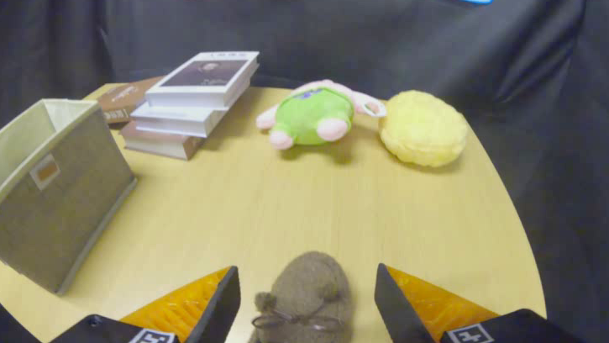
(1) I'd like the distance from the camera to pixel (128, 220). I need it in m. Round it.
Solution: approx. 0.36 m
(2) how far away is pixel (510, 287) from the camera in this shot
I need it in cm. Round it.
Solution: approx. 26 cm
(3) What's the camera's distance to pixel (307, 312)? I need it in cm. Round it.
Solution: approx. 21 cm
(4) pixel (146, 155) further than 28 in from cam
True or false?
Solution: false
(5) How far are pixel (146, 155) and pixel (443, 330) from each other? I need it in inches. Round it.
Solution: approx. 22 in
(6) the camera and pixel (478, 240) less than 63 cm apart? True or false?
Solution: true
